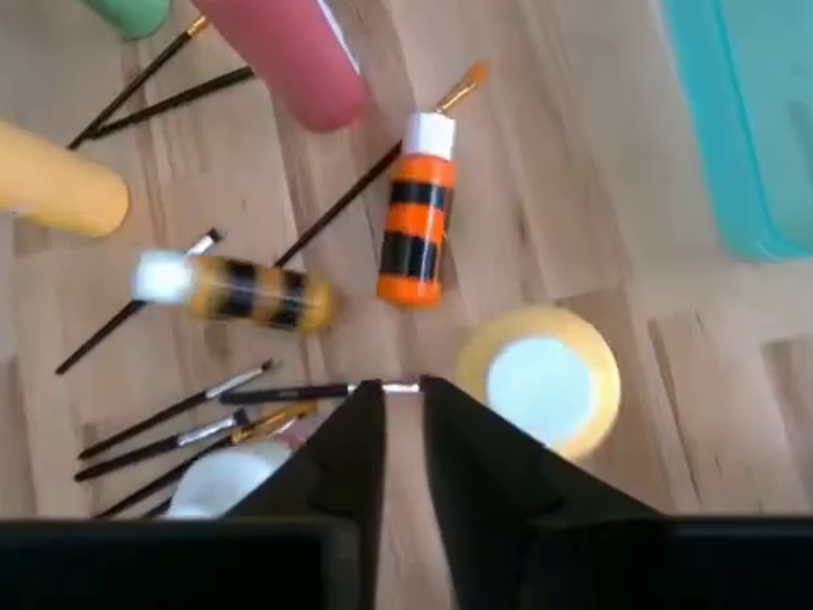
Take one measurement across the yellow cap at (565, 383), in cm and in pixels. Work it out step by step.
True span ≈ 4.7 cm
Edge pixels: (483, 327), (616, 417)
Apparent span = sqrt((616 - 483)^2 + (417 - 327)^2) = 161 px
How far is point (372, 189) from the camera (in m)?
0.329
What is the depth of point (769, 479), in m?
0.264
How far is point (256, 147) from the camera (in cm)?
35.3
